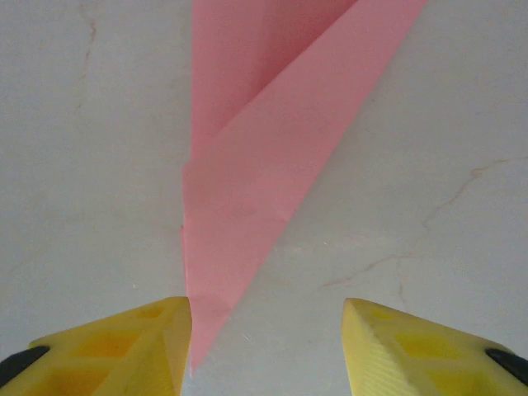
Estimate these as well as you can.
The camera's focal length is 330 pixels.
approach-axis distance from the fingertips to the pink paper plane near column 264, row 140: 0.064 meters.
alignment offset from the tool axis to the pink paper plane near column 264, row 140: 0.001 meters to the left / 0.033 meters up.
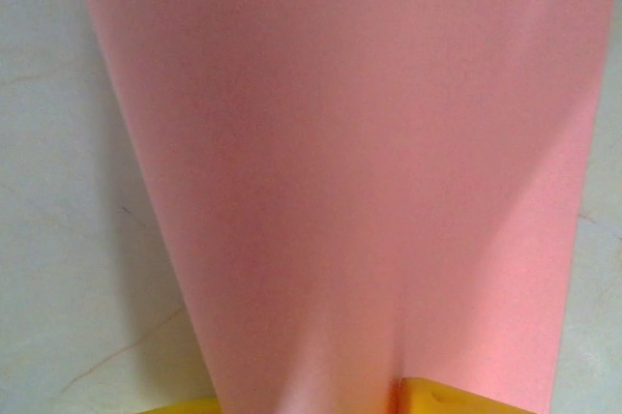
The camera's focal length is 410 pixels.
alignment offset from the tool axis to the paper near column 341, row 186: 0.004 meters to the right / 0.052 meters up.
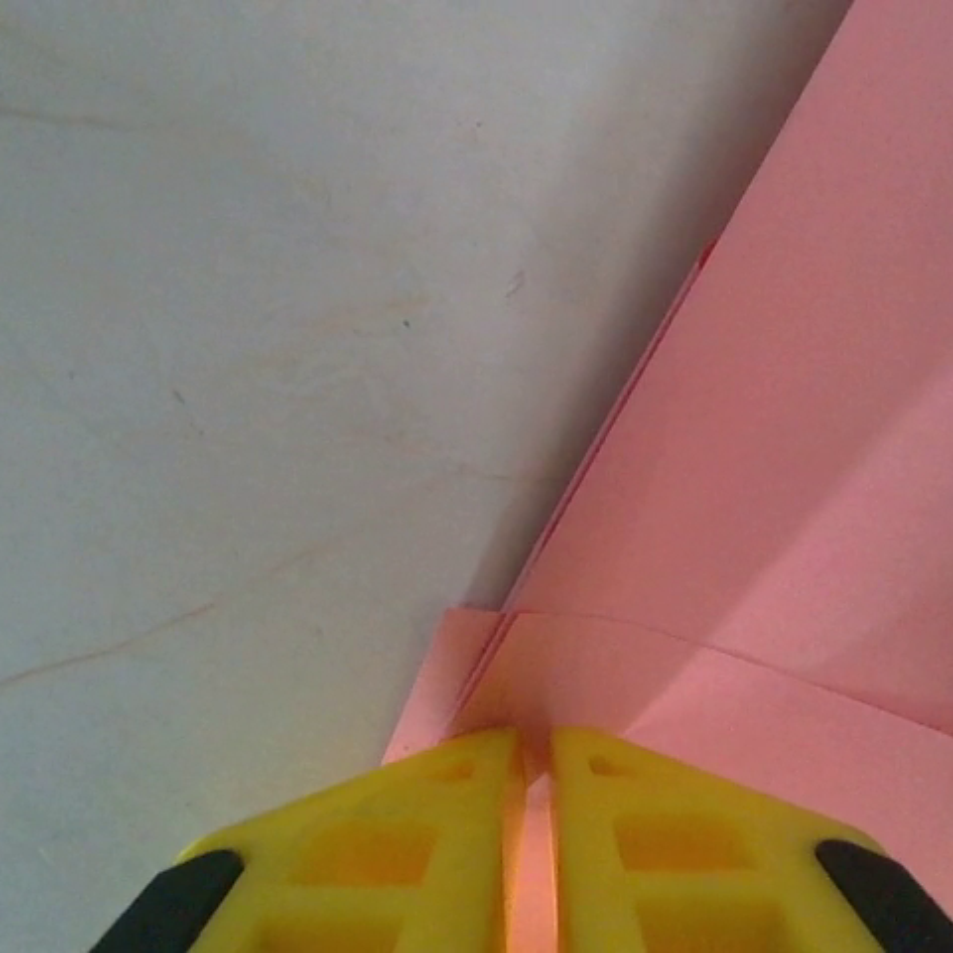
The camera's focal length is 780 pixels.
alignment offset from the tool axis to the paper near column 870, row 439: 0.040 meters to the right / 0.036 meters up.
